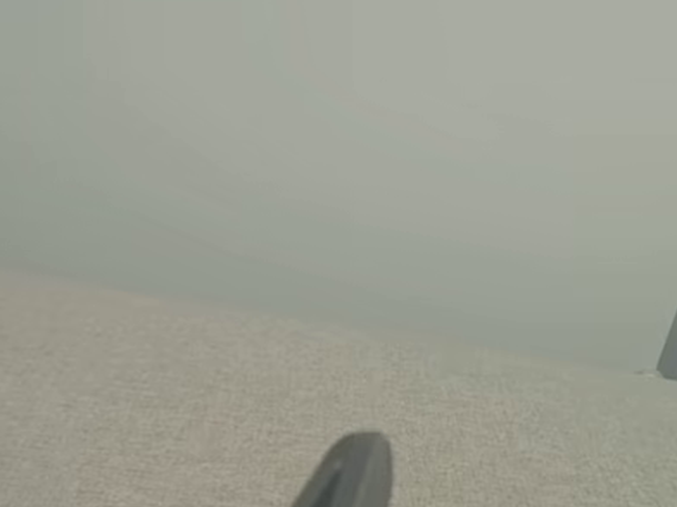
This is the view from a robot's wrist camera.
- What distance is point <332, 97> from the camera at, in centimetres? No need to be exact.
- Approx. 69 cm.
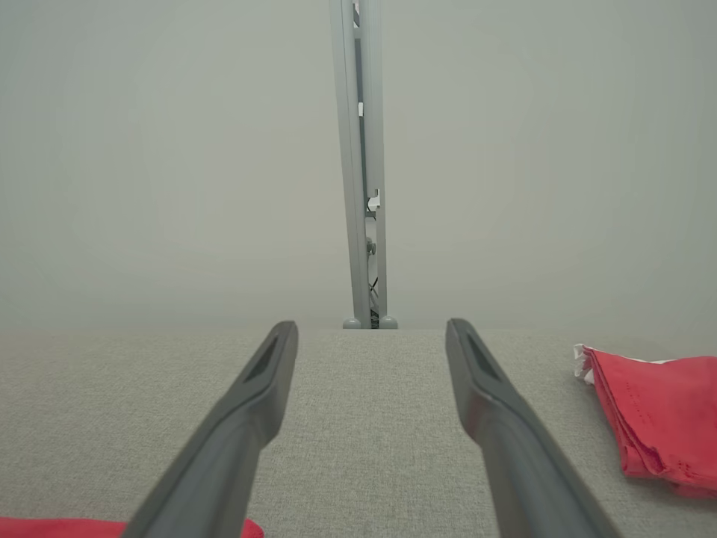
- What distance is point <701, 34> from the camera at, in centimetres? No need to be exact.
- Approx. 55 cm.
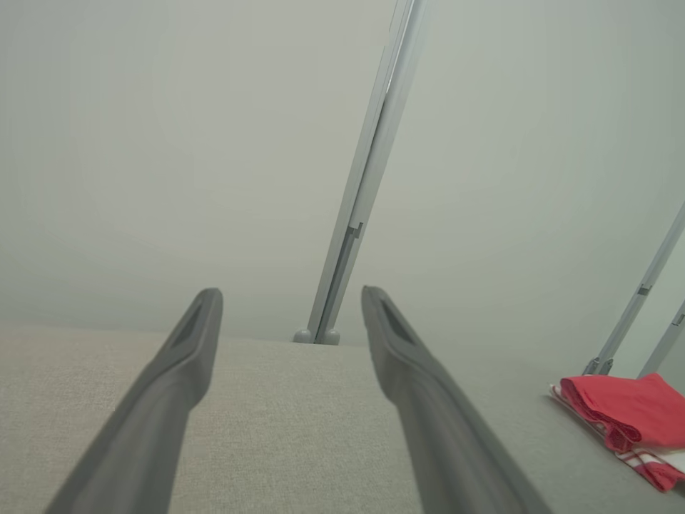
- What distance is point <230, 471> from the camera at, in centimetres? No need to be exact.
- Approx. 24 cm.
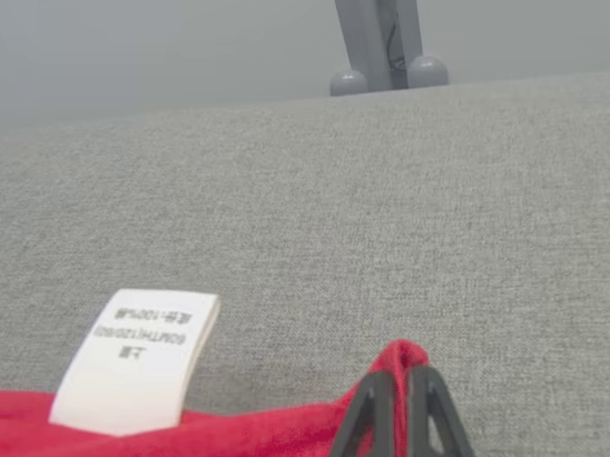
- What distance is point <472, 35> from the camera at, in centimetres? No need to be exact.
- Approx. 51 cm.
